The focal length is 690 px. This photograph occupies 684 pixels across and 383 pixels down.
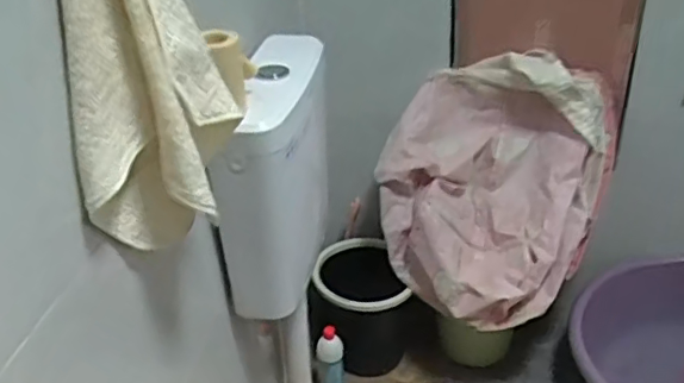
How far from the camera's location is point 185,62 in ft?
2.345

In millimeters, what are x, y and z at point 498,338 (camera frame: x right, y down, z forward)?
(369, 347, 1626)

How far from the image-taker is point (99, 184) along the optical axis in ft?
2.205

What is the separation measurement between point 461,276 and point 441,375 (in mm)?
327

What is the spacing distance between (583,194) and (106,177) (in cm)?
112.9

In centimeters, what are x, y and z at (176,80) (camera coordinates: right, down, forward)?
(-17.0, -11.5, 71.2)

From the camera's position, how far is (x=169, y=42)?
0.704 m

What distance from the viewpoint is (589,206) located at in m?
1.534

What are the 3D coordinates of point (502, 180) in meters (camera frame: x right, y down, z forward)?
(0.365, -0.026, 1.570)

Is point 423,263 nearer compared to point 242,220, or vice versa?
point 242,220

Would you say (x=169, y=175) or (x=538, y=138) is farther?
(x=538, y=138)

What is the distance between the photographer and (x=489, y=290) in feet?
4.683

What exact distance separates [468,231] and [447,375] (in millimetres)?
392

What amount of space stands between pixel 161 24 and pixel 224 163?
0.972ft

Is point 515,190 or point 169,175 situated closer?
point 169,175

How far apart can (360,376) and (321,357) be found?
133 mm

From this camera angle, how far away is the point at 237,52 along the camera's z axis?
3.158 feet

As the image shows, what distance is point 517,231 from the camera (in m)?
1.483

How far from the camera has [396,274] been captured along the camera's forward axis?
63.81 inches

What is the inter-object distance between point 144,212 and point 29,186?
0.140 m

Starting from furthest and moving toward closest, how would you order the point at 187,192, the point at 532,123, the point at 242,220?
1. the point at 532,123
2. the point at 242,220
3. the point at 187,192

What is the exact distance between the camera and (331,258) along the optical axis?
1630 millimetres

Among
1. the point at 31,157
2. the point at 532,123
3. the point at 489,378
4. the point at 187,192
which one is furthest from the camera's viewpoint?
the point at 489,378
